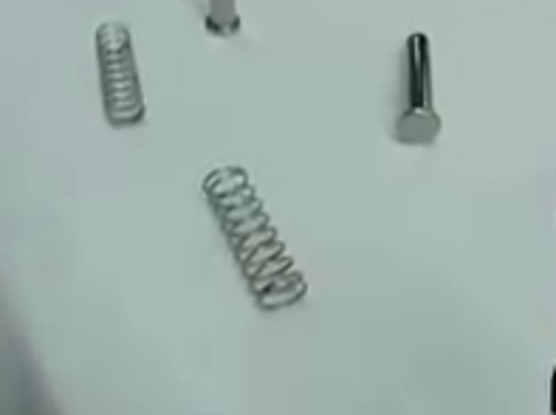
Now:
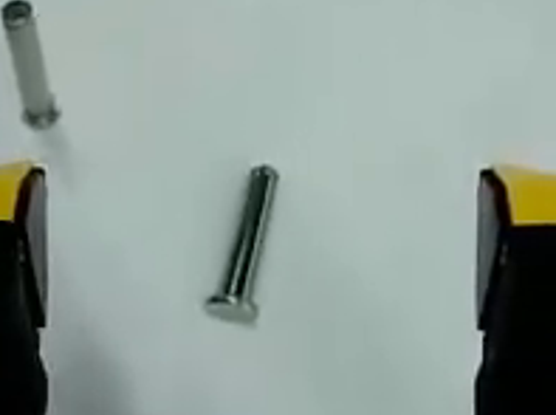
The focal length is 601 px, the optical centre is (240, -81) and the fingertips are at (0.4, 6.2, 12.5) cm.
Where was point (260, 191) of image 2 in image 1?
[420, 51]
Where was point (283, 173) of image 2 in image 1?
[432, 47]
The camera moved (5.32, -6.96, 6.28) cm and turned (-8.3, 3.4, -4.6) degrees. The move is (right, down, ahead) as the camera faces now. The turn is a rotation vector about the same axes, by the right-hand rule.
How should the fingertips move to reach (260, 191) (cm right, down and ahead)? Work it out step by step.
Match in image 1: (420, 51)
Lens distortion: noticeable, but triangulation still works here
Corrected for the turn = (420, 51) rotated by (8.3, -3.4, 4.6) degrees = (371, -27)
Parallax in y = -27 − 191 = -218 px
Pixels from centre = -27 − (-81) = 54 px
Depth = (focal length × move down − pixels from centre × move ahead) / parallax = (601 × (-6.96) − 54 × 6.28) / (-218) = (-4182.96 − 339.12) / (-218) = -4522.08 / (-218) = 20.7 cm
Right of the camera ≈ 0.7 cm
Down from the camera ≈ 10.1 cm
Offset = (right, down, depth) − fingertips = (0.7, 10.1, 20.7) − (0.4, 6.2, 12.5) = (0.3, 3.9, 8.2) cm
Is that point where the fingertips would close? no
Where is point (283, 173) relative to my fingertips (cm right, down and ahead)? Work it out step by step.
Match in image 1: (432, 47)
Lens distortion: noticeable, but triangulation still works here
Corrected for the turn = (432, 47) rotated by (8.3, -3.4, 4.6) degrees = (383, -30)
Parallax in y = -30 − 173 = -203 px
Pixels from centre = -30 − (-81) = 51 px
Depth = (focal length × move down − pixels from centre × move ahead) / parallax = (601 × (-6.96) − 51 × 6.28) / (-203) = (-4182.96 − 320.28) / (-203) = -4503.24 / (-203) = 22.2 cm
Right of the camera ≈ 1.7 cm
Down from the camera ≈ 10.0 cm
Offset = (right, down, depth) − fingertips = (1.7, 10.0, 22.2) − (0.4, 6.2, 12.5) = (1.3, 3.8, 9.7) cm
Is that point where the fingertips would close? no
